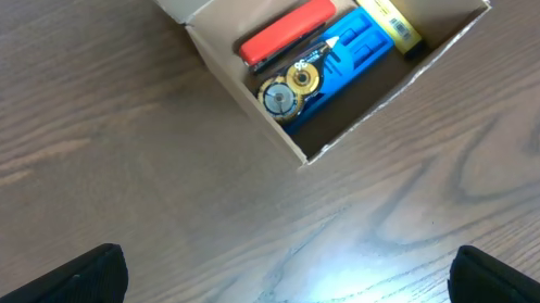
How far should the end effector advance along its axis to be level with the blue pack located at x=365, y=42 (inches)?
10.9in
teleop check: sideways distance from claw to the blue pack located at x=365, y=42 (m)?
Right 0.078m
